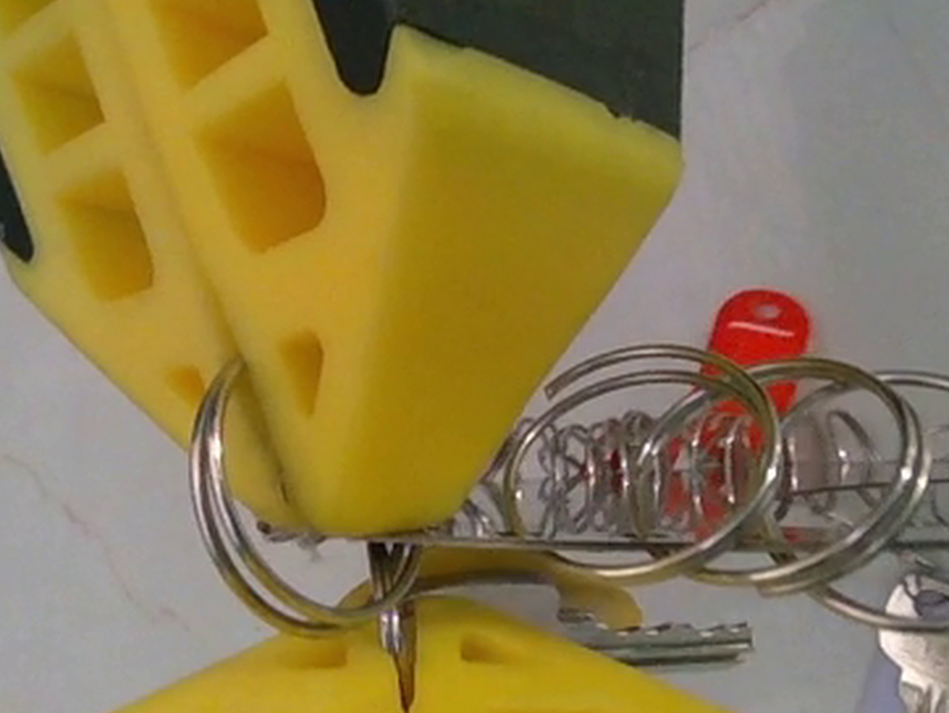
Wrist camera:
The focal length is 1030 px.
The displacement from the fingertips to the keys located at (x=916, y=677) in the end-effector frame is 0.106m right, 0.099m down and 0.088m forward.
